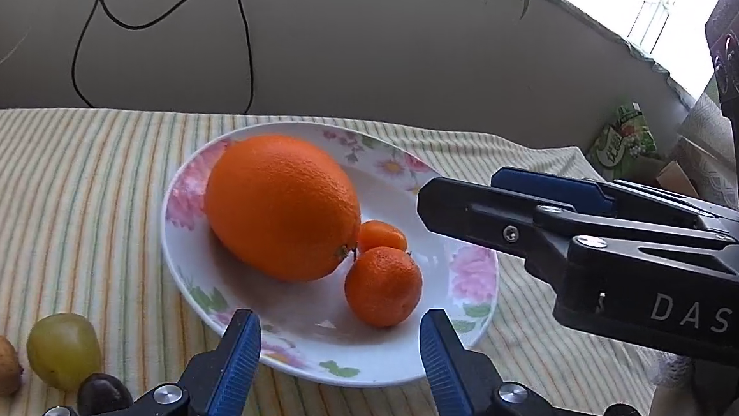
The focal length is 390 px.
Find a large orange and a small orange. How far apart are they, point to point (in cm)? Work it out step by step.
Large orange: pixel (278, 201), depth ≈ 15.5 cm
Small orange: pixel (385, 279), depth ≈ 16.9 cm
Gap across the image ≈ 5.5 cm
Depth gap = 16.9 − 15.5 = 1.4 cm
Distance = √(gap across the image² + depth gap²) = √(5.5² + 1.4²) = 5.7 cm
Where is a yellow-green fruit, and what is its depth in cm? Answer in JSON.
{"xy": [62, 348], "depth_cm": 11.6}
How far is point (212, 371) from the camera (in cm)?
8.8
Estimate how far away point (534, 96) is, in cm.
63.1
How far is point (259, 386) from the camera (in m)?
0.154
